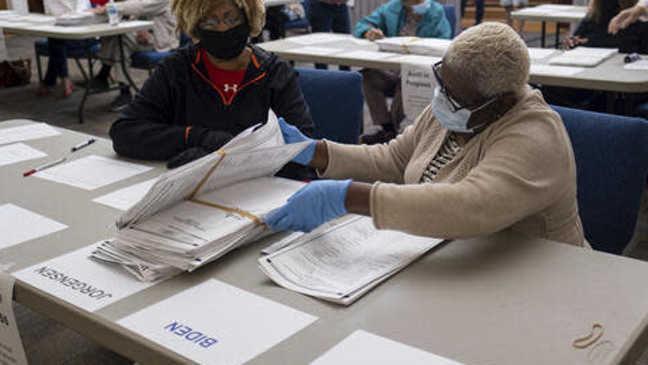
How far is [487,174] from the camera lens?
123cm

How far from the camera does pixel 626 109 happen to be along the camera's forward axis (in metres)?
3.11

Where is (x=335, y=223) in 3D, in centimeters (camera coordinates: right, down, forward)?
(2, 8, 138)

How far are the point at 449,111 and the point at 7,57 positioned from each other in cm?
504

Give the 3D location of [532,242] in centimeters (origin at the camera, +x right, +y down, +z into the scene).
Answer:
(38, 11, 128)

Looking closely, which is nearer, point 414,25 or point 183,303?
point 183,303

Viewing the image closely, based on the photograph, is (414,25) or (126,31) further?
(126,31)

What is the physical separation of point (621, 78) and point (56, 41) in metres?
4.64

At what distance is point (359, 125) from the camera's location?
241 cm

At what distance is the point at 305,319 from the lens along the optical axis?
1057mm

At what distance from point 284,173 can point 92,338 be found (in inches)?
37.2

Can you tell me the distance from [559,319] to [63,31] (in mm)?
4665

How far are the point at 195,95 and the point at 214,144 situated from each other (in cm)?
29

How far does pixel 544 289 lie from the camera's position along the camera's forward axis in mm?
1104

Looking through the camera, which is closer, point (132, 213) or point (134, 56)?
point (132, 213)

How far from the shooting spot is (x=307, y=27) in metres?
7.46

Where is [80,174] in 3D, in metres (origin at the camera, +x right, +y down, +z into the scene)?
(-0.60, -0.02, 1.78)

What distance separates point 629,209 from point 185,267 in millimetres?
1032

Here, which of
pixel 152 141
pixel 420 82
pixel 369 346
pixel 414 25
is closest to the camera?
pixel 369 346

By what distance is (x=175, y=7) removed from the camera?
6.84 ft

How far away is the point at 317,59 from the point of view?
3.78 m

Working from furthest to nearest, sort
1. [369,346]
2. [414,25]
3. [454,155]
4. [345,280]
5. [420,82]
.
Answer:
1. [414,25]
2. [420,82]
3. [454,155]
4. [345,280]
5. [369,346]

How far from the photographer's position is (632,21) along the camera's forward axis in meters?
3.07
